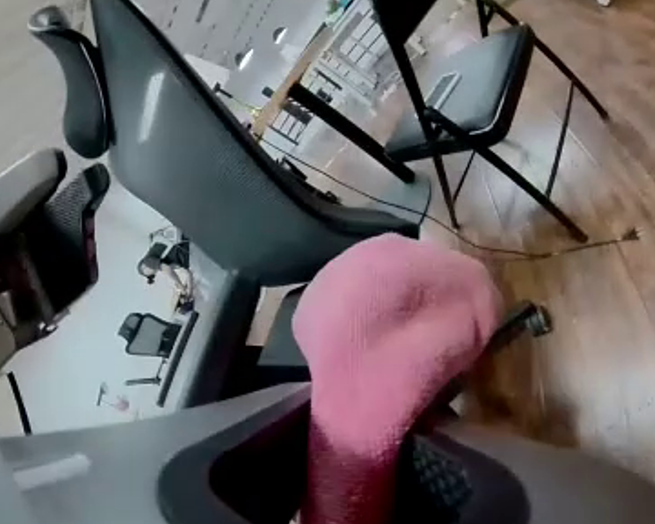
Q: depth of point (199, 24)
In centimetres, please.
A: It's roughly 336 centimetres from the lens.
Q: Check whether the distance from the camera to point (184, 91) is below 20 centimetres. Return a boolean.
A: false
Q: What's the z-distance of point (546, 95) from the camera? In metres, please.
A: The depth is 0.72 metres.
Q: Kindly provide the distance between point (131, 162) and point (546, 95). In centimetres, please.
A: roughly 129 centimetres
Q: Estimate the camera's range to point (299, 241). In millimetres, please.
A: 411 millimetres, roughly.
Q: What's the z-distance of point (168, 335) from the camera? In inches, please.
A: It's roughly 97 inches from the lens.
